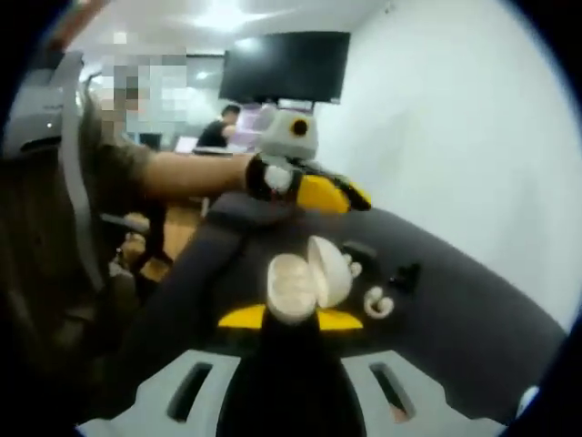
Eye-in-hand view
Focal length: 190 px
Query: If a vertical line is drawn on the image halfway between the dark wall screen at (285, 67) and the white earphone at (377, 303), is the white earphone at (377, 303) to its left or right?
Result: Right
Query: To widen the gap between the dark wall screen at (285, 67) and the white earphone at (377, 303) by moving only the dark wall screen at (285, 67), should it be shoved left or right in the image?
Result: Left
